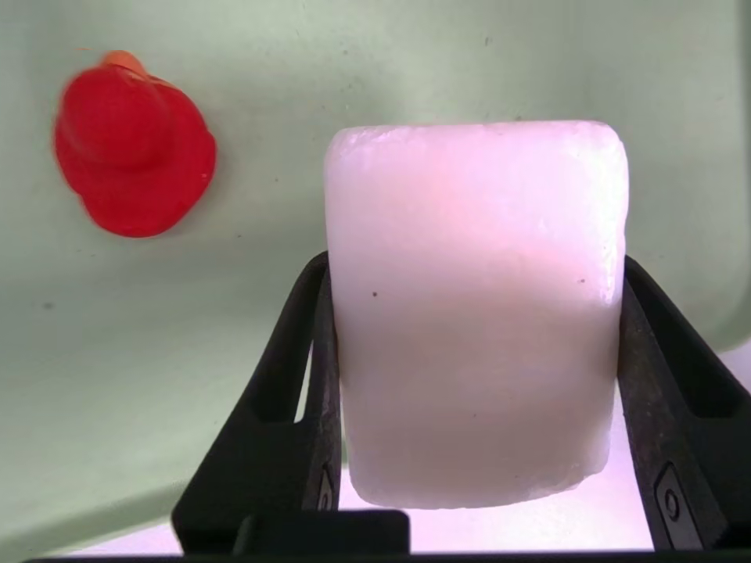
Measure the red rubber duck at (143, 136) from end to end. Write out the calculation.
True size ≈ 4.5 cm
Edge pixels: (71, 188), (192, 103)
Size in pixels = sqrt((192 - 71)^2 + (188 - 103)^2) = 148 px
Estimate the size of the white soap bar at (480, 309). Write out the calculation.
True size ≈ 7.9 cm
Edge pixels: (474, 124), (487, 505)
Size in pixels = sqrt((487 - 474)^2 + (505 - 124)^2) = 381 px
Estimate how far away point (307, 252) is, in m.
0.189
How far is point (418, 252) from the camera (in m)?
0.097
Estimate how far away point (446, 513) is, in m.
0.223
